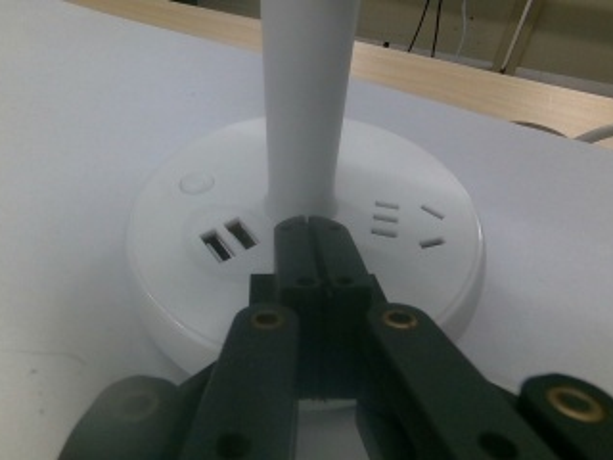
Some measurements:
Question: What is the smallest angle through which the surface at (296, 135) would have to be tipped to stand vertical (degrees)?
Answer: 4 degrees.

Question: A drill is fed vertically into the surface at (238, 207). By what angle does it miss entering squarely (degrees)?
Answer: 1 degree.

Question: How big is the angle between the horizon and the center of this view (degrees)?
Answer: 46 degrees.

